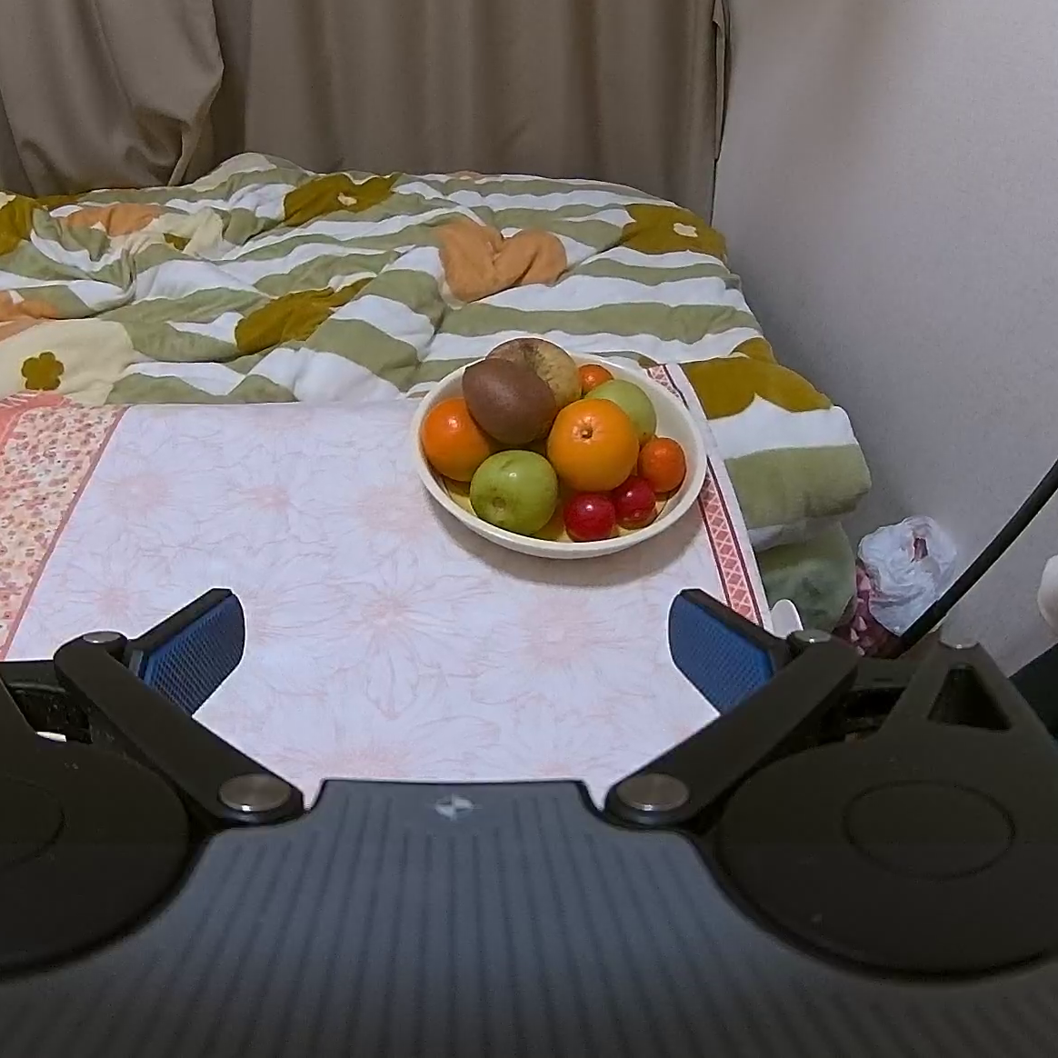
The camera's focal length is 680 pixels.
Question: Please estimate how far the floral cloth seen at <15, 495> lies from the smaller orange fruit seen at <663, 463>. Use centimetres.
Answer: 48.2 centimetres

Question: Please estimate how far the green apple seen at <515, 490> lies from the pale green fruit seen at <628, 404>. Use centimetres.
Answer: 11.1 centimetres

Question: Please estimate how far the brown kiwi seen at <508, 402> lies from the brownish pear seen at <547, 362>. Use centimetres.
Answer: 6.8 centimetres

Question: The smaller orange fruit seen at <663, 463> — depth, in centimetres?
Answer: 42.7 centimetres

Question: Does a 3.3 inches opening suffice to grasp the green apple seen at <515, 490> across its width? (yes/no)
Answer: yes

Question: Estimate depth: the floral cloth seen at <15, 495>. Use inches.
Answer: 17.8 inches

